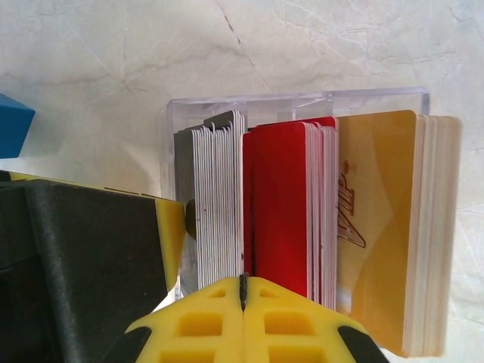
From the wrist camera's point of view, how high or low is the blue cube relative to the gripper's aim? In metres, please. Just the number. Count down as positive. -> -0.029
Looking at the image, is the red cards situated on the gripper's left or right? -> right
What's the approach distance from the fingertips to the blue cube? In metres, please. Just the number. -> 0.093
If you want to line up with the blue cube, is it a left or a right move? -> left
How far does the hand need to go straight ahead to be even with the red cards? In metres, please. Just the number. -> 0.034
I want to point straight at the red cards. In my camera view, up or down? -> up
